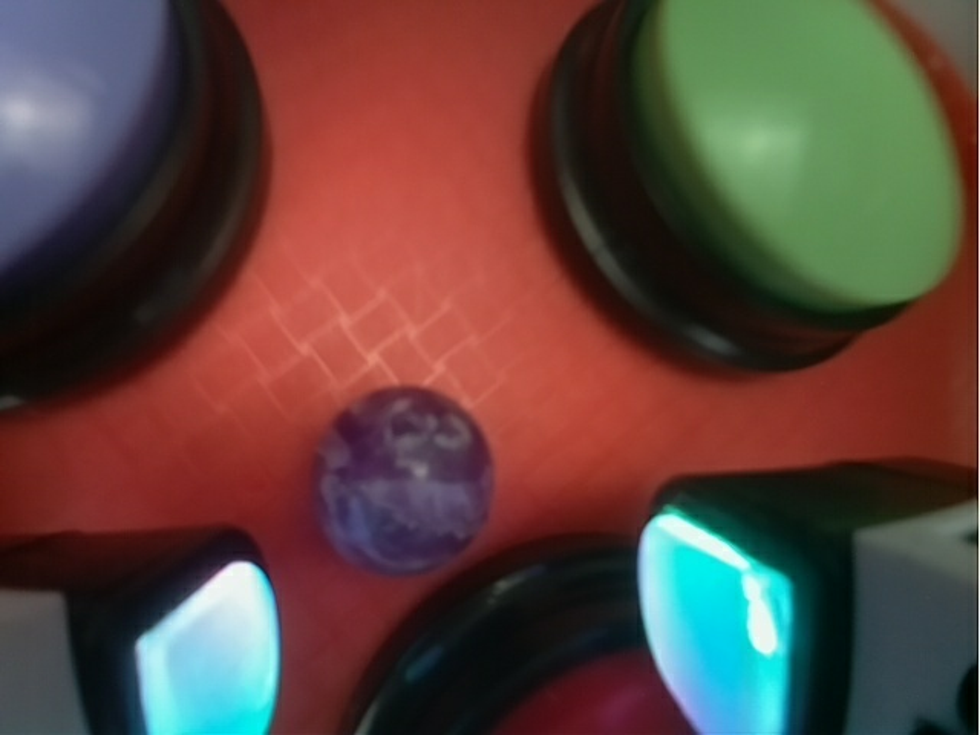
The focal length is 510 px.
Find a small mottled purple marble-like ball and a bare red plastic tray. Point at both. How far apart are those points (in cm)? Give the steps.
Small mottled purple marble-like ball: at (406, 480), depth ≈ 6.2 cm
Bare red plastic tray: at (415, 230), depth ≈ 8.9 cm
Gap across the image ≈ 3.8 cm
Depth gap = 8.9 - 6.2 = 2.7 cm
Distance = √(gap across the image² + depth gap²) = √(3.8² + 2.7²) = 4.7 cm
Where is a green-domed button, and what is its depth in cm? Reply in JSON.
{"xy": [797, 146], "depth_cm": 7.3}
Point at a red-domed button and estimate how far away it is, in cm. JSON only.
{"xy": [506, 660], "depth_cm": 6.7}
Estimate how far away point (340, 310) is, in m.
0.084
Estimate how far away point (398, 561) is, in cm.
6.3
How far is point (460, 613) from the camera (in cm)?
7.6
